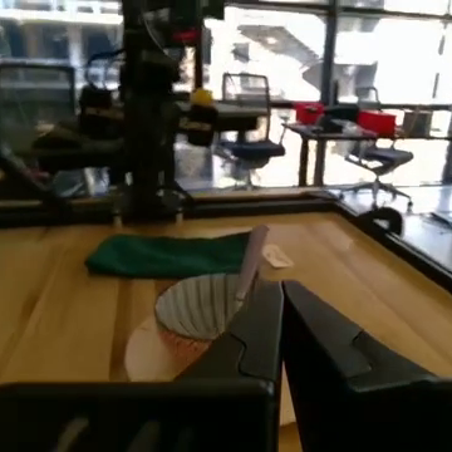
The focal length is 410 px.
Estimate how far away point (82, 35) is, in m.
3.264
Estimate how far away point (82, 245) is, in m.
0.629
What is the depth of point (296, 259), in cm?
60.8
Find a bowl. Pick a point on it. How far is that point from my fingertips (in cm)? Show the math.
Where the fingertips would meet: pixel (285, 296), depth ~ 10.9 cm
Bowl: pixel (197, 305), depth ~ 40.7 cm
Forward = object depth - fingertip depth = 40.7 - 10.9 = 29.8 cm
Right of the fingertips ~ -5.8 cm
Down from the fingertips ~ 5.9 cm
Distance = sqrt(forward**2 + right**2 + down**2) = sqrt(29.8**2 + (-5.8)**2 + 5.9**2) = 30.9 cm
